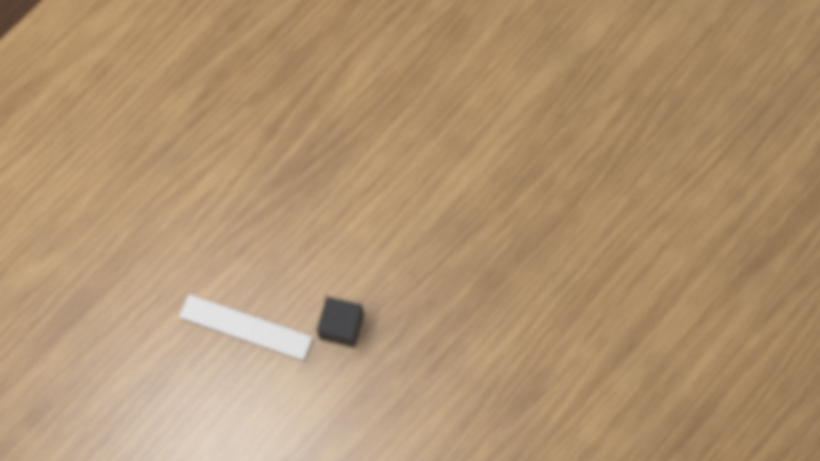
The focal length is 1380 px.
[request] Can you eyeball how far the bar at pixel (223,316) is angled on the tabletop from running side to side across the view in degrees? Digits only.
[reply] 20
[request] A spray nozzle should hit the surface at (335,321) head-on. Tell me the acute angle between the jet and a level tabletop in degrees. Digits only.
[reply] 89
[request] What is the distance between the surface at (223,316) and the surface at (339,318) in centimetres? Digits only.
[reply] 7.8
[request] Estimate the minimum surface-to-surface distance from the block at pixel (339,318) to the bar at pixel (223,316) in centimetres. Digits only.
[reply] 0.4
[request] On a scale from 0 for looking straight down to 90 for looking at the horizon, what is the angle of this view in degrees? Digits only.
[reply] 19
